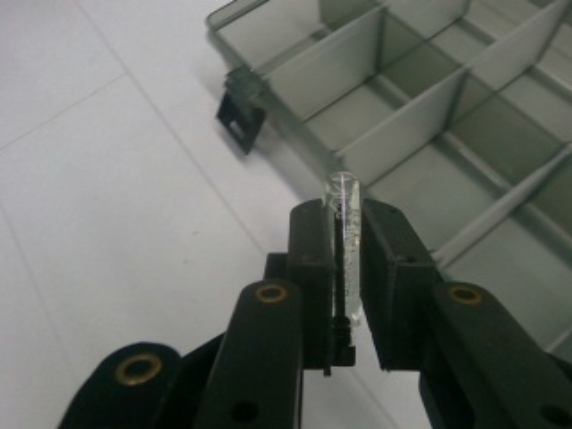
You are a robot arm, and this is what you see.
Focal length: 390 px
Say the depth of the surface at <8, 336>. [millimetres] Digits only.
176

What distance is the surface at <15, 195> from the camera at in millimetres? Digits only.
206

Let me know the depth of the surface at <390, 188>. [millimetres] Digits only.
174

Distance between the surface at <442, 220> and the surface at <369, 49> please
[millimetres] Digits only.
88

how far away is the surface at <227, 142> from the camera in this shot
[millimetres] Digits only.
200

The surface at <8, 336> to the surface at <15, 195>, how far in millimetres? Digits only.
73

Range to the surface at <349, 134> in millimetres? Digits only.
189

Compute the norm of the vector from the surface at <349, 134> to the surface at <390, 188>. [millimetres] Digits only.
35

